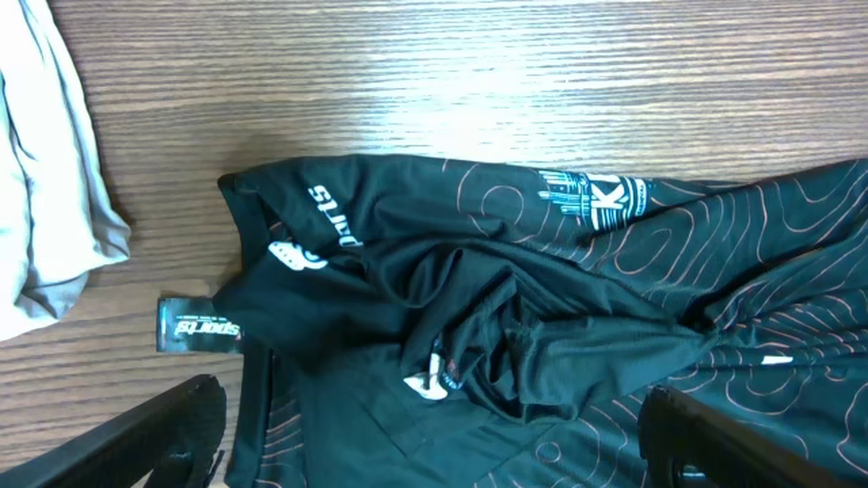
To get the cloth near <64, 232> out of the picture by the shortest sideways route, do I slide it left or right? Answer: Left.
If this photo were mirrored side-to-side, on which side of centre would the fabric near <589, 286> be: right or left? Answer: Left.
